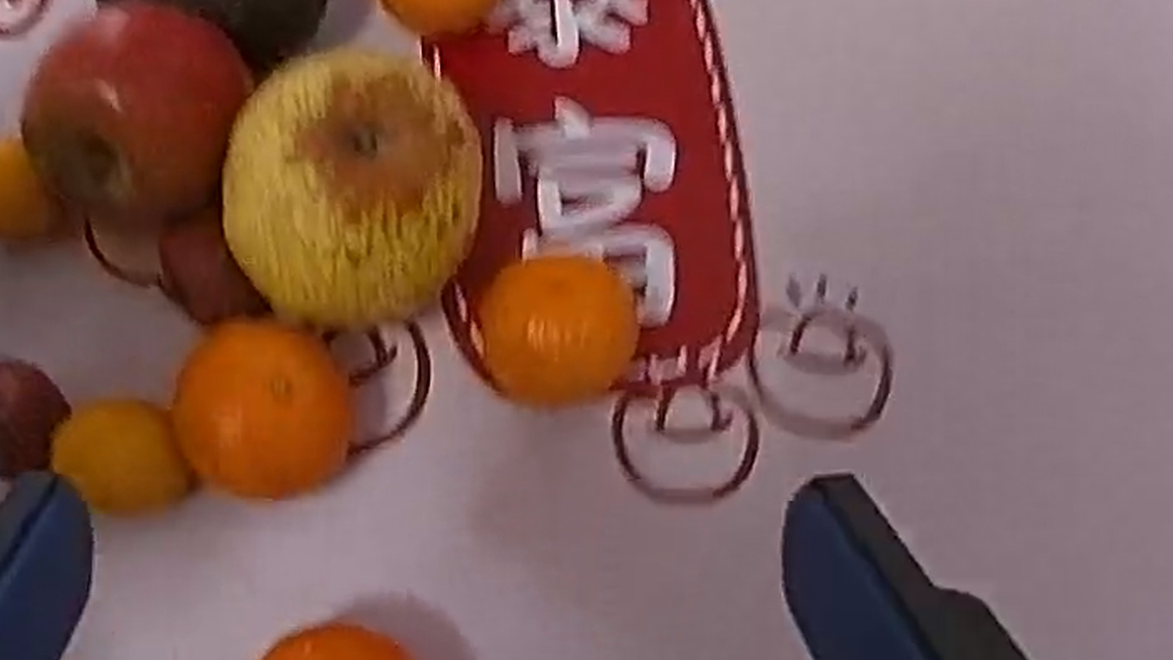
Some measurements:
**Question:** If the goal is to get the red apple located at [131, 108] nearer the photo's vertical midline, should I tap its right or left side?
**Answer:** Left

**Question:** With columns numbered from the left edge, is the column shift that would bring the red apple to the centre negative or positive?
**Answer:** Positive

